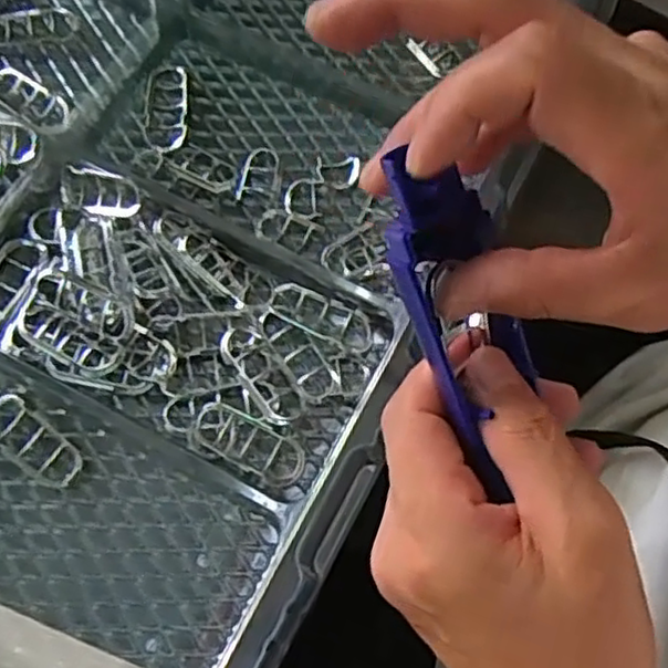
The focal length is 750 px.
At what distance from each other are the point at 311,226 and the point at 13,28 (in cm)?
21.4

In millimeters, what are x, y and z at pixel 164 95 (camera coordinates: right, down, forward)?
(-93, -131, 412)

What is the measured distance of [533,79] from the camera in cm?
18.0

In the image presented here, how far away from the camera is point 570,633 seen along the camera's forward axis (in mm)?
219

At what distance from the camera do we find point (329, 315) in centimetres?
37.3

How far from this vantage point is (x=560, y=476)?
0.749 ft

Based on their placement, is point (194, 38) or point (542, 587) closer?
point (542, 587)

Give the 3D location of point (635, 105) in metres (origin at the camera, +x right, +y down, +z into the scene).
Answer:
(0.075, -0.057, 0.182)

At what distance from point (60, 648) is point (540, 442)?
0.739ft

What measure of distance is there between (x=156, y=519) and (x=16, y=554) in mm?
61

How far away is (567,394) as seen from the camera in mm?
273

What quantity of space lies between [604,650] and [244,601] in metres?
0.16

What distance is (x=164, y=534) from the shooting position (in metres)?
0.34

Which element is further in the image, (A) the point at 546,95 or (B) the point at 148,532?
(B) the point at 148,532

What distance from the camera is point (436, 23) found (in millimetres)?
202

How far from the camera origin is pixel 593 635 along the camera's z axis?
8.60 inches

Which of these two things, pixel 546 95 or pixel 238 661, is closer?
pixel 546 95

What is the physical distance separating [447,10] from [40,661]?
298mm

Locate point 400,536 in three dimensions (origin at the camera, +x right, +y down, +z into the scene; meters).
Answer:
(0.021, 0.062, 0.230)

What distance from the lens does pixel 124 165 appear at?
400 mm

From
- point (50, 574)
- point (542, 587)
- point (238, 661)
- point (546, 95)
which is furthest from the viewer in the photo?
point (50, 574)

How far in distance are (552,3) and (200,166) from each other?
240mm

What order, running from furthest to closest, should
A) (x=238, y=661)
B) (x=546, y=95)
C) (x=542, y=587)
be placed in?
(x=238, y=661)
(x=542, y=587)
(x=546, y=95)
